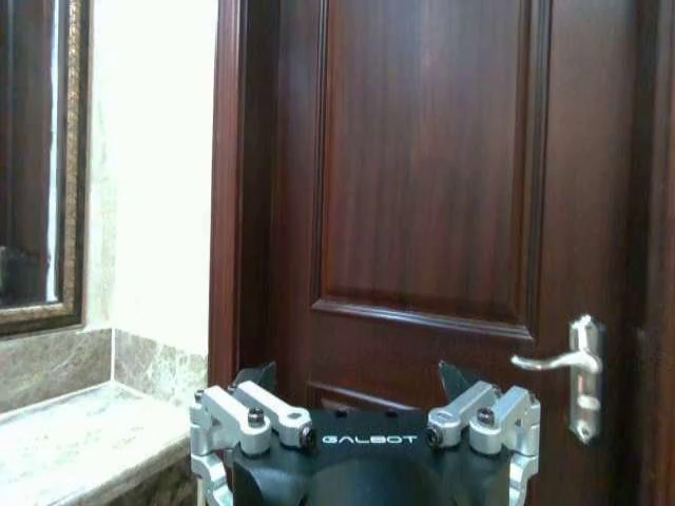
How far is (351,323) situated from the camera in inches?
28.94

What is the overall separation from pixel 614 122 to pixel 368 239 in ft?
1.401

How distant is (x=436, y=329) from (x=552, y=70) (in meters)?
0.383

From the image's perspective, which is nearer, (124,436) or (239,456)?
(239,456)

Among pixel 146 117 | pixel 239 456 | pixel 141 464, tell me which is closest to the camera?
pixel 239 456

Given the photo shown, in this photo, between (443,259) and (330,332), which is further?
(330,332)

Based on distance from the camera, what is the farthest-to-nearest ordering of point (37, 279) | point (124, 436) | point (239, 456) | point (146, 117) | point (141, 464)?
point (146, 117)
point (37, 279)
point (124, 436)
point (141, 464)
point (239, 456)

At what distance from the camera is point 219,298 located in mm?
745

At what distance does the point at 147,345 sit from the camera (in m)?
0.865

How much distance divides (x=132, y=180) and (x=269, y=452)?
98.9cm

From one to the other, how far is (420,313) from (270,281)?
36.0cm

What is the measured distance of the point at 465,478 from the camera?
0.124m

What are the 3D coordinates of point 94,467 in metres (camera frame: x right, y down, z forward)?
(-0.439, 0.280, 0.606)

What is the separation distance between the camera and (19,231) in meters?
0.765

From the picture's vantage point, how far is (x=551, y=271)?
564 millimetres

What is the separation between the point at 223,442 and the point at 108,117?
1.040 m

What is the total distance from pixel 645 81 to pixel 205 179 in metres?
0.813

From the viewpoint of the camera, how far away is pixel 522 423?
0.527 ft

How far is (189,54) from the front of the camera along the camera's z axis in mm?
847

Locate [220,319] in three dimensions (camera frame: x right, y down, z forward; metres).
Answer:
(-0.262, 0.102, 0.744)

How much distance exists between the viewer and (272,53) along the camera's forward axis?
804 mm

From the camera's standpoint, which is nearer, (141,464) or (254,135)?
(141,464)

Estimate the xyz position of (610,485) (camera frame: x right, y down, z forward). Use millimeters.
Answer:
(405, 259, 519)
